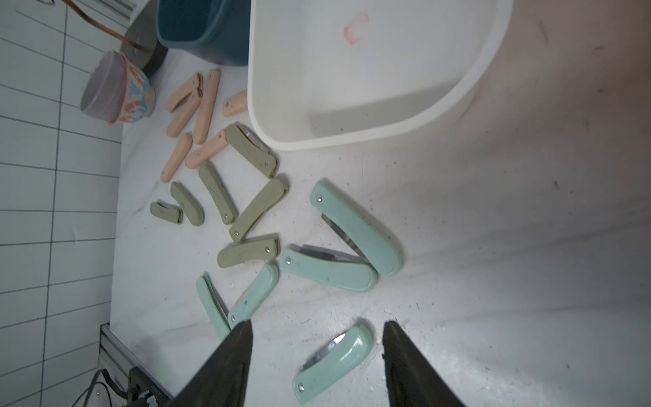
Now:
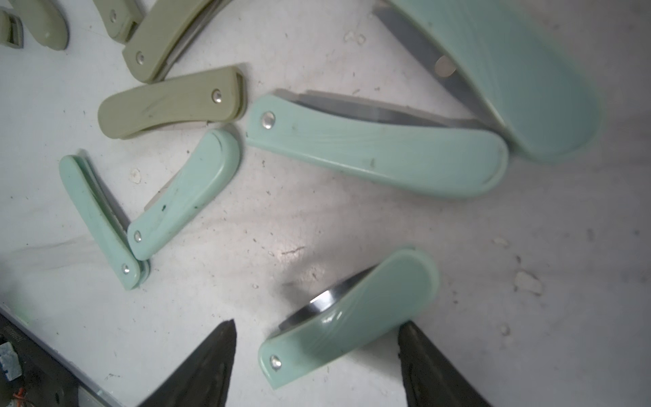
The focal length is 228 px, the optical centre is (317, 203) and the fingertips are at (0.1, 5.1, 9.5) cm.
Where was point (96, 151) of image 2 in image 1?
[212, 272]
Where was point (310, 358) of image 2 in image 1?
[319, 385]
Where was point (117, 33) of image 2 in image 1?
[227, 222]
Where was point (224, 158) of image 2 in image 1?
[271, 276]
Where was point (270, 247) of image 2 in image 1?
[295, 320]
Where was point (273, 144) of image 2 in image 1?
[291, 270]
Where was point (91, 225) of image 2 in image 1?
[209, 312]
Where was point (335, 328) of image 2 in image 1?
[330, 367]
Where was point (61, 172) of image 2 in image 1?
[197, 285]
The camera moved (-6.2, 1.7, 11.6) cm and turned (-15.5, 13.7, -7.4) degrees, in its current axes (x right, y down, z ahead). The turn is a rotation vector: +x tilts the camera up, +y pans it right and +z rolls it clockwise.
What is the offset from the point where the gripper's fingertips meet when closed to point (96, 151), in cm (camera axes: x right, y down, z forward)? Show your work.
Same point in image 1: (212, 272)
Lens distortion: small, but non-square pixels can throw off triangulation
Depth ≈ 15.5 cm
Right of the camera ≈ -15.1 cm
Down from the camera ≈ -3.3 cm
Offset = (right, down, depth) − fingertips = (-15.1, -3.3, 15.5) − (0.1, 5.1, 9.5) = (-15.2, -8.4, 6.0) cm
Between the fingers? no
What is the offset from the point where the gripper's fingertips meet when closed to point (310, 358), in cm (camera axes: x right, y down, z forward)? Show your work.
Same point in image 1: (319, 385)
Lens distortion: small
Without the rotation = (319, 385) rotated by (15.5, -13.7, 7.4) degrees = (250, 300)
Parallax in x = 250 − 310 = -60 px
Pixels from centre = 250 − 317 = -67 px
Depth = (focal length × move right − pixels from centre × move ahead) ÷ parallax = (228 × (-6.2) − (-67) × 11.6) ÷ (-60) = (-1413.6 − (-777.2)) ÷ (-60) = -636.4 ÷ (-60) = 10.6 cm
Right of the camera ≈ -0.3 cm
Down from the camera ≈ 6.7 cm
Offset = (right, down, depth) − fingertips = (-0.3, 6.7, 10.6) − (0.1, 5.1, 9.5) = (-0.4, 1.6, 1.1) cm
Between the fingers? no
